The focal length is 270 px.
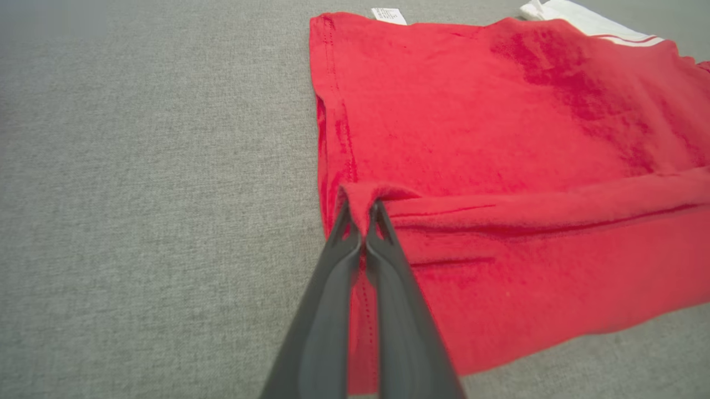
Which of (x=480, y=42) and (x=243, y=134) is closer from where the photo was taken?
(x=243, y=134)

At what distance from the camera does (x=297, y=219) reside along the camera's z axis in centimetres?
13.4

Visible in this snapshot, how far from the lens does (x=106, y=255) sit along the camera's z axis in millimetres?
119

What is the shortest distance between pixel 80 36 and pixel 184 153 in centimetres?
15.4

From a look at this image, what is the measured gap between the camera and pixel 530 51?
0.658 ft

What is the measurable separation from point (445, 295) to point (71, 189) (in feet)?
0.626

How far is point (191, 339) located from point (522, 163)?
0.190 m

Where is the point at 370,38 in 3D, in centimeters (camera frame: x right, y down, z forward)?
(1.3, -11.6, 20.5)

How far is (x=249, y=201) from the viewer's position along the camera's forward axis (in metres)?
0.136

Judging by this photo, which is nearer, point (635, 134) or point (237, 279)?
point (237, 279)

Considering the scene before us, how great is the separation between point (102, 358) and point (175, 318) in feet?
0.100

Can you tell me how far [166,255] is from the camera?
0.399ft

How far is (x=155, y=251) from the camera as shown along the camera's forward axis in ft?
0.400

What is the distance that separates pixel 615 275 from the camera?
4.98 inches

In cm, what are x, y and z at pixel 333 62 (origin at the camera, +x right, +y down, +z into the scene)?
(-1.4, -9.0, 19.0)

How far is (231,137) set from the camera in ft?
0.503

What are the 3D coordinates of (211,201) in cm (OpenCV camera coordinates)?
(-7.0, 0.5, 13.5)

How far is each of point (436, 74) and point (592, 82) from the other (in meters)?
0.107

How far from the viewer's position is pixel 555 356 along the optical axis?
119 millimetres

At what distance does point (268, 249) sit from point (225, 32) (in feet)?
0.567
